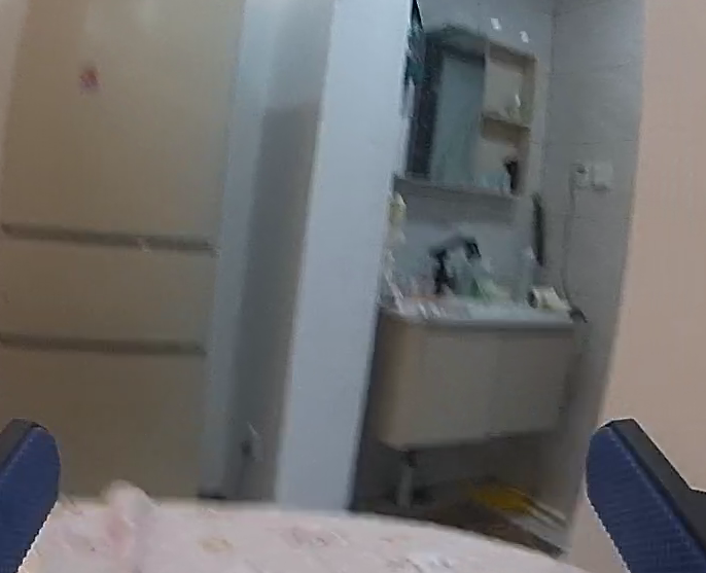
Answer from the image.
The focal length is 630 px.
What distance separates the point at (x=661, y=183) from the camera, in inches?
28.0
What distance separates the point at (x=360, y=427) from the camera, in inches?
77.5
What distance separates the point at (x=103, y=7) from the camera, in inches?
48.9
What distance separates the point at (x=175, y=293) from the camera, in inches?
56.0
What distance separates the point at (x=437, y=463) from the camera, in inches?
97.2
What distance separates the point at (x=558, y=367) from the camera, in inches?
84.2
